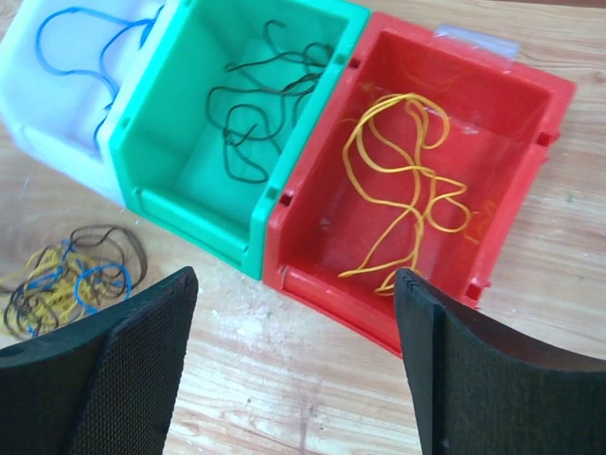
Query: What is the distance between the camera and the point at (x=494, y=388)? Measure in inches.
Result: 2.7 in, roughly.
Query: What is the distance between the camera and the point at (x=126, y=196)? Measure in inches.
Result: 11.8 in, roughly.
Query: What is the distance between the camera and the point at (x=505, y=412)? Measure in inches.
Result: 2.5 in, roughly.
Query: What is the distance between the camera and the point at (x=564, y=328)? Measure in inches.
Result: 10.4 in, roughly.
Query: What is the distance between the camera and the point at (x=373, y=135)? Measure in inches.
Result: 11.9 in, roughly.
